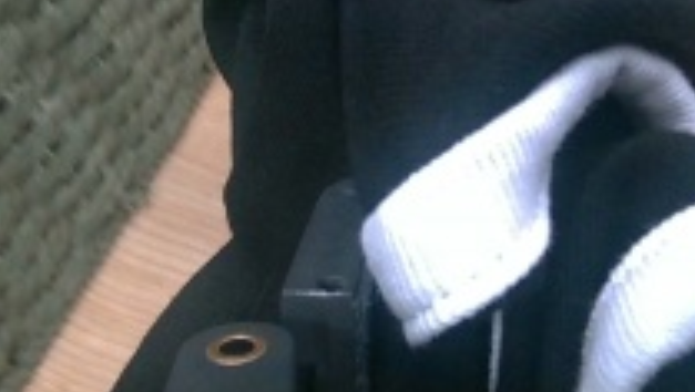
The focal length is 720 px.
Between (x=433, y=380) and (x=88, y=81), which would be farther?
(x=88, y=81)

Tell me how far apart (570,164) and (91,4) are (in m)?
0.133

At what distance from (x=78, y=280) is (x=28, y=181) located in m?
0.035

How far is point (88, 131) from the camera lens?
0.600 feet

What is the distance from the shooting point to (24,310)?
7.19 inches

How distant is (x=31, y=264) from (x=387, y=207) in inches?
5.19

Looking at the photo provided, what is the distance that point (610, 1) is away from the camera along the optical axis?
71 mm

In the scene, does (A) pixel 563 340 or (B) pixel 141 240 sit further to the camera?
(B) pixel 141 240

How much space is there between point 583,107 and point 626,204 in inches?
0.54

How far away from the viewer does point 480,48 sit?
74 mm

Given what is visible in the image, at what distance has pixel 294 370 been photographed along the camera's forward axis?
0.070m

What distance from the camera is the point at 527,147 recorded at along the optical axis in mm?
71

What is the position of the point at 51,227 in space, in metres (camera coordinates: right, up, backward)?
(-0.070, -0.007, -0.183)

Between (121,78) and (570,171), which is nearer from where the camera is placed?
(570,171)

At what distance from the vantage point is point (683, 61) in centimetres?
7.4

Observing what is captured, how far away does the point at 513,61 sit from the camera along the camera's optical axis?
0.237 ft

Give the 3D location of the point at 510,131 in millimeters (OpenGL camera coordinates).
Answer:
(16, 7, -71)
